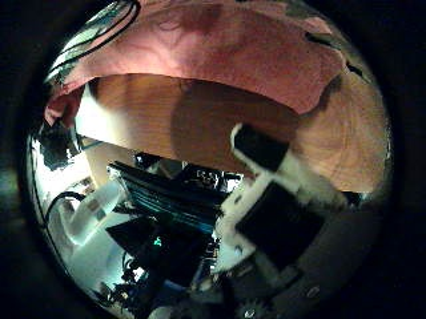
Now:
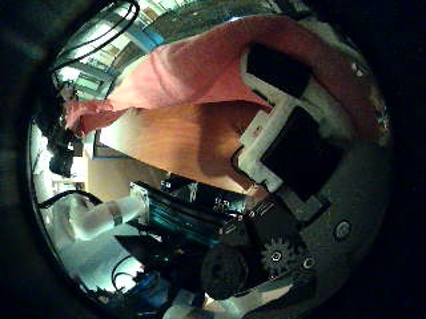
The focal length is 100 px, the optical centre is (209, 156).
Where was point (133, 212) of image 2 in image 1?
[113, 199]
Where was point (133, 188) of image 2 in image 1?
[109, 171]
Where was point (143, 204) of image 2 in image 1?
[121, 187]
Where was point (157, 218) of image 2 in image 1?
[141, 201]
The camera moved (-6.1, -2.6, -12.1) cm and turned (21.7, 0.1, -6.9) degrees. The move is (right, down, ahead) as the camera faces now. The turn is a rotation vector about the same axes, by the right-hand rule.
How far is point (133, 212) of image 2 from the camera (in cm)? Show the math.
In image 1: (113, 199)
Lens distortion: too large to triangulate
Depth by eye ≈ 30.3 cm
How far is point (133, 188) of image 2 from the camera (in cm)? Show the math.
In image 1: (109, 171)
Lens distortion: too large to triangulate
Depth by eye ≈ 38.2 cm
